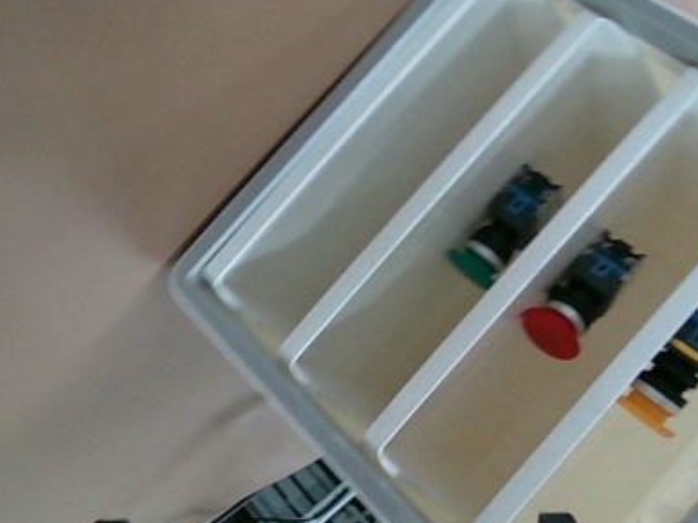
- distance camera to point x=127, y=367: 17.6 inches
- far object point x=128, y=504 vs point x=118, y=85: Point x=128, y=504
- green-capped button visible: YES
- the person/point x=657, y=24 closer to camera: Not in frame
